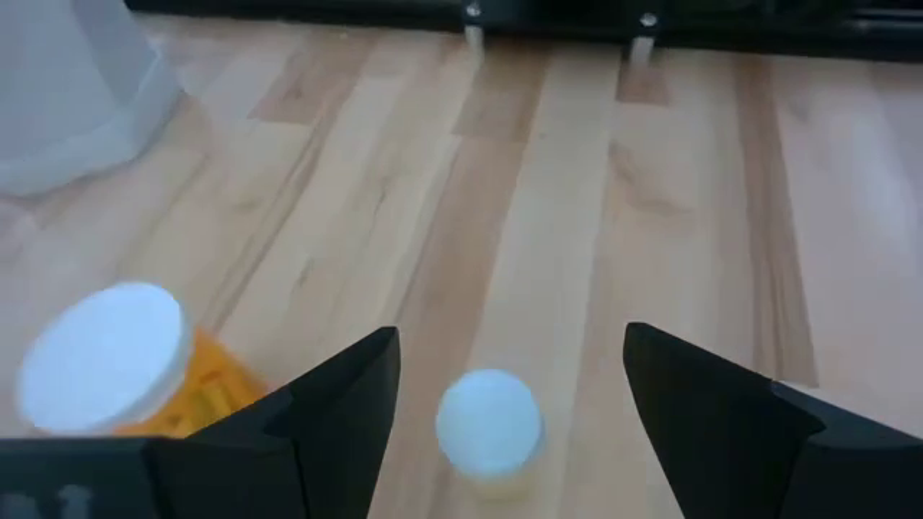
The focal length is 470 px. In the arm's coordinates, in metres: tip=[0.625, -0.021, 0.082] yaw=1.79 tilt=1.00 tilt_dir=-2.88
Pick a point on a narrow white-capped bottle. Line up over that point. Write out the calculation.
Narrow white-capped bottle: pixel (489, 421)
Spot straight below the gripper: (508, 375)
Error right in the image ≈ -0.006 m
Error up in the image ≈ -0.011 m
Image right, in the arm's axes = (cos(yaw), sin(yaw)) = (cos(1.79), sin(1.79)) = (-0.217, 0.976)
Image up, in the arm's axes = (-sin(yaw), cos(yaw)) = (-0.976, -0.217)
Move = error right × image right + error up × image up = -0.006 × (-0.217, 0.976) + (-0.011) × (-0.976, -0.217) = (0.012, -0.003) m
New position = tip + move = (0.625, -0.021) + (0.012, -0.003) = (0.637, -0.024) m
Length of the move = √(0.012² + (-0.003)²) = 0.012 m
Lined up before moving (within 0.02 m)? 0.012 < 0.02, so yes
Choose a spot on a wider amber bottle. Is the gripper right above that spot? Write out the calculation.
Wider amber bottle: pixel (108, 364)
Spot straight below the gripper: (508, 375)
Error right in the image ≈ -0.113 m
Error up in the image ≈ 0.006 m
Image right, in the arm's axes = (cos(yaw), sin(yaw)) = (cos(1.79), sin(1.79)) = (-0.217, 0.976)
Image up, in the arm's axes = (-sin(yaw), cos(yaw)) = (-0.976, -0.217)
Move = error right × image right + error up × image up = -0.113 × (-0.217, 0.976) + 0.006 × (-0.976, -0.217) = (0.019, -0.112) m
New position = tip + move = (0.625, -0.021) + (0.019, -0.112) = (0.644, -0.133) m
Length of the move = √(0.019² + (-0.112)²) = 0.114 m
Lined up (within 0.02 m)? 0.114 ≥ 0.02, so no
